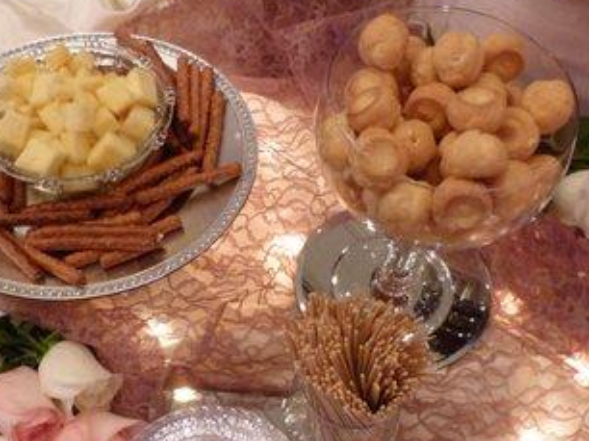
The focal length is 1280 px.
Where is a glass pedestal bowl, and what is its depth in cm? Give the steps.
Pixel: (439, 162)
Edge pixels: (393, 301), (478, 16)
Apparent span = sqrt((478 - 393)**2 + (301 - 16)**2) = 297 px
Actual span ~ 25.0 cm
Depth = focal length * actual span / apparent span = 1280 * 25.0 / 297 = 107.7 cm
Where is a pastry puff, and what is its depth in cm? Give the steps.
Pixel: (405, 207)
Edge pixels: (380, 222), (432, 191)
Apparent span = sqrt((432 - 380)**2 + (222 - 191)**2) = 61 px
Actual span ~ 4.8 cm
Depth = focal length * actual span / apparent span = 1280 * 4.8 / 61 = 100.7 cm
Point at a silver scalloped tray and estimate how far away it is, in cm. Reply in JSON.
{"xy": [101, 284], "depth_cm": 113.8}
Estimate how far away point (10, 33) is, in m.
1.373
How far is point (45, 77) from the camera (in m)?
1.203
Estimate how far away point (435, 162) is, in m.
1.059
